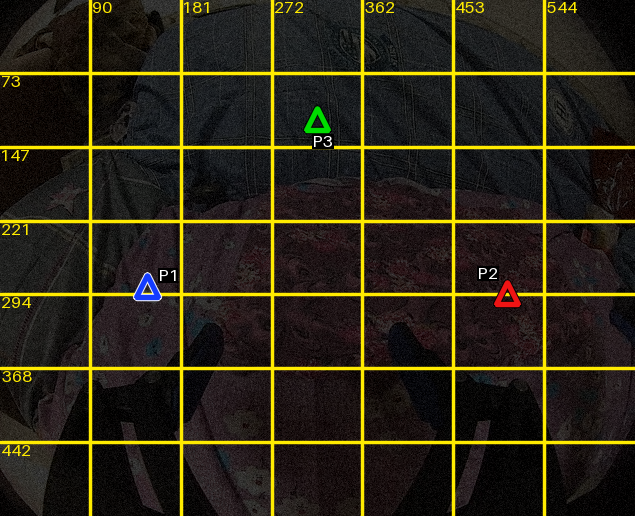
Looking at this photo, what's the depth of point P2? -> 192 millimetres
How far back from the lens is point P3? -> 357 millimetres
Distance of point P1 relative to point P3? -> 352 millimetres
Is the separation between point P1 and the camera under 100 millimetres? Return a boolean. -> False
